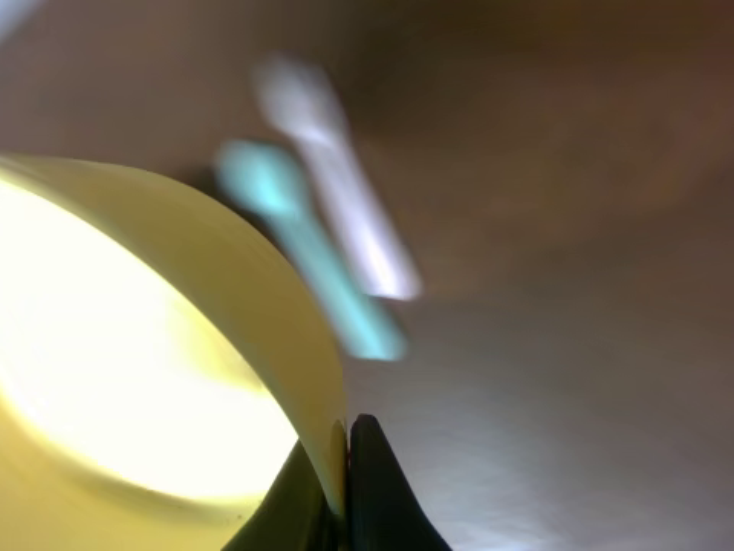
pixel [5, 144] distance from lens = 40 cm
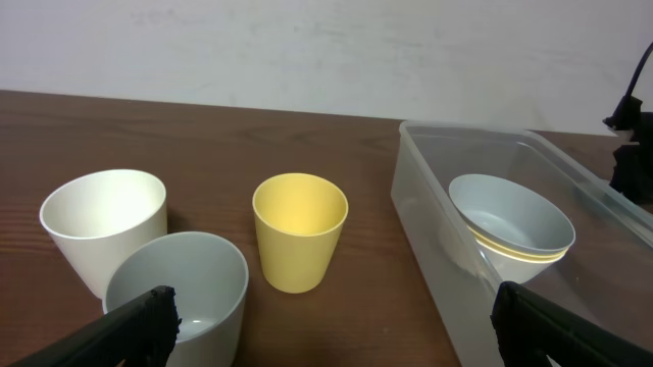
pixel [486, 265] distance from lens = 21 cm
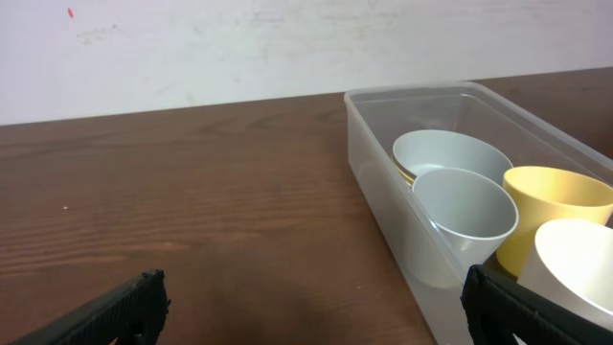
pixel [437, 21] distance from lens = 58 cm
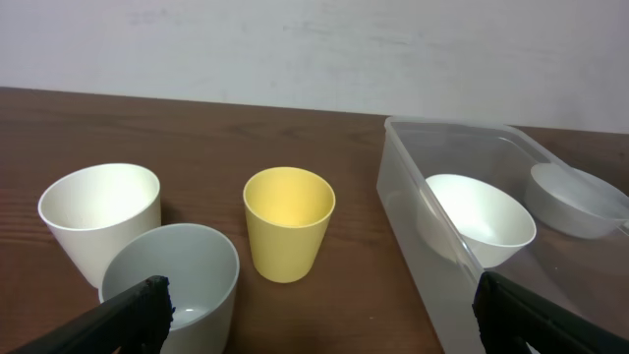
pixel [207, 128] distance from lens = 50 cm
